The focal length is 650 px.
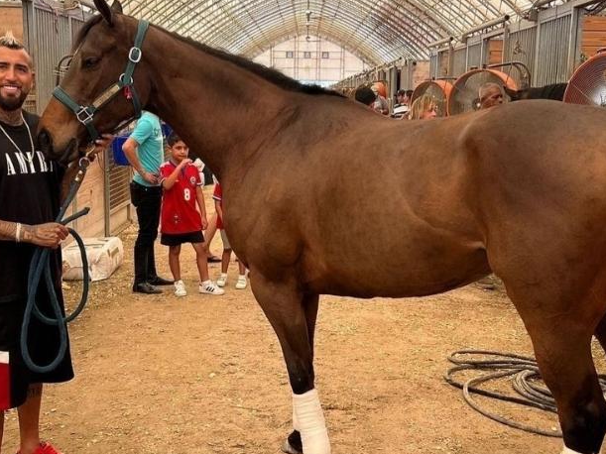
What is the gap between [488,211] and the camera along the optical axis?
2.11 m

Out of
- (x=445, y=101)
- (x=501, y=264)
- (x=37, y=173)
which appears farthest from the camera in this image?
(x=445, y=101)

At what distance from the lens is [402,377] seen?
13.7ft

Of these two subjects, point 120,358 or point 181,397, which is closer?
point 181,397

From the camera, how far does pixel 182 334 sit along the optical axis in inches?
199

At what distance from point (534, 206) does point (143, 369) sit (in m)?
3.08

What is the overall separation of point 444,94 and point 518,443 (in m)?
5.86

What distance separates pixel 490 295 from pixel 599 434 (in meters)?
4.25

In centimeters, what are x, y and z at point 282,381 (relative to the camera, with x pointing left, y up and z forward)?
(13, -97, 409)

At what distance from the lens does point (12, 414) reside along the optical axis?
11.8 ft

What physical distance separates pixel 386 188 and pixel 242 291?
13.8 feet

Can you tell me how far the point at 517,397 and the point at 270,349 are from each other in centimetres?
174

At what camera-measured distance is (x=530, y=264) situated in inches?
80.6

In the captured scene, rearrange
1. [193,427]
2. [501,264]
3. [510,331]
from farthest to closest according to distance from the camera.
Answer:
1. [510,331]
2. [193,427]
3. [501,264]

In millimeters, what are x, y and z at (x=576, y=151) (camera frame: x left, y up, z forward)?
(-840, 233, 2011)

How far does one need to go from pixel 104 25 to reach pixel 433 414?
2.62 metres

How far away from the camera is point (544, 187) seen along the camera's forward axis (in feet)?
6.63

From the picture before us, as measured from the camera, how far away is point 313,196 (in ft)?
8.22

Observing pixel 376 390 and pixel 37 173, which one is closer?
pixel 37 173

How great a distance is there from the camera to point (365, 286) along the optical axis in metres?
2.50

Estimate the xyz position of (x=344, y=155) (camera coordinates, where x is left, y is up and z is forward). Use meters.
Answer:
(-0.16, 0.27, 2.48)

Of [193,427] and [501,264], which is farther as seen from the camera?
[193,427]

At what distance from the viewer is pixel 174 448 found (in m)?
3.24
